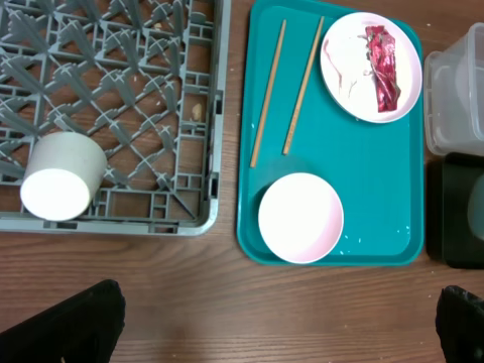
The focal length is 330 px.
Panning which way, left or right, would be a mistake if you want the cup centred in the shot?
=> right
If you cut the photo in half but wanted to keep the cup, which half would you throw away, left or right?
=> right
